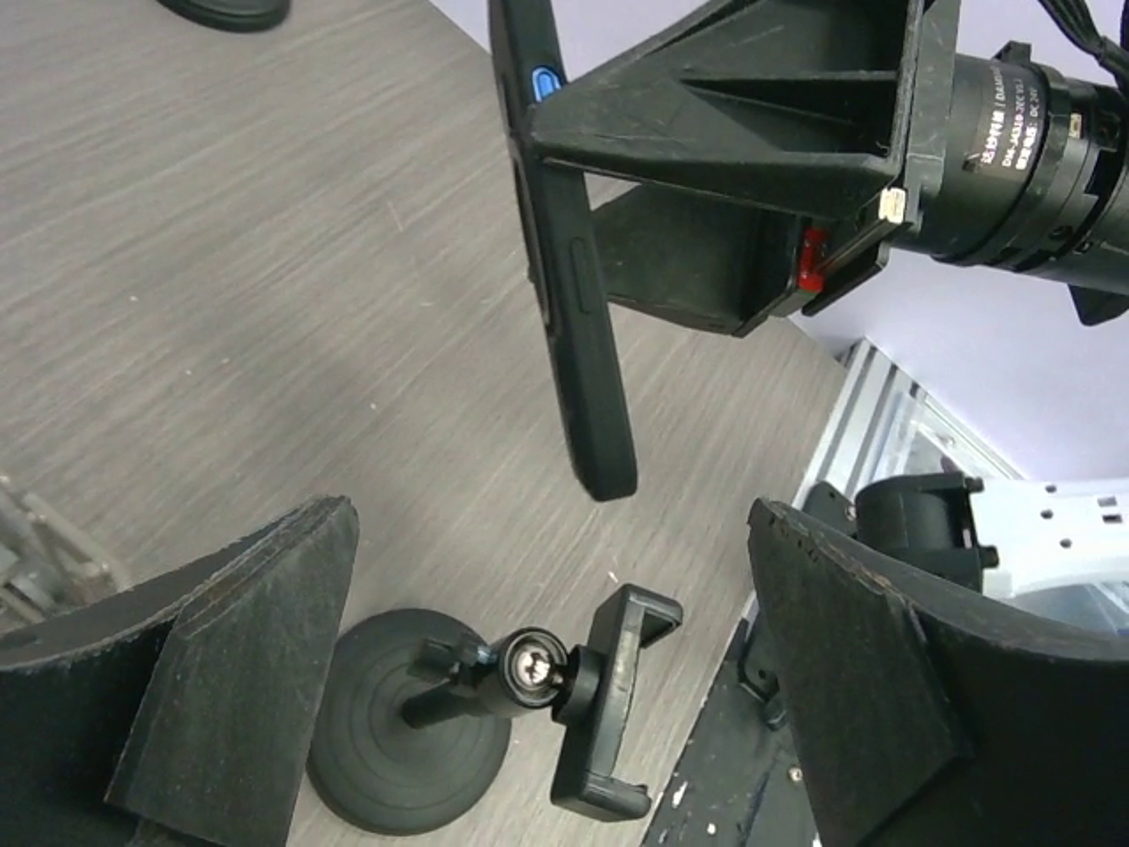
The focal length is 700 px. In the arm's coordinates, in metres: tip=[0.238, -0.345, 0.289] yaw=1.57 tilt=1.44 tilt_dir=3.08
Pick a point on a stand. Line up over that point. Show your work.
Stand: at (420, 701)
Where the gripper would land: (411, 643)
Error right in the picture ≈ 0.029 m
Error up in the picture ≈ -0.002 m
Picture right, in the arm's axes = (cos(yaw), sin(yaw)) = (cos(1.57), sin(1.57)) = (0.001, 1.000)
Picture up, in the arm's axes = (-sin(yaw), cos(yaw)) = (-1.000, 0.001)
Move = error right × picture right + error up × picture up = 0.029 × (0.001, 1.000) + (-0.002) × (-1.000, 0.001) = (0.002, 0.029) m
New position = tip + move = (0.238, -0.345) + (0.002, 0.029) = (0.240, -0.316) m
Distance to move = √(0.002² + 0.029²) = 0.029 m
Lined up before the move (within 0.02 m)? 0.029 ≥ 0.02, so no
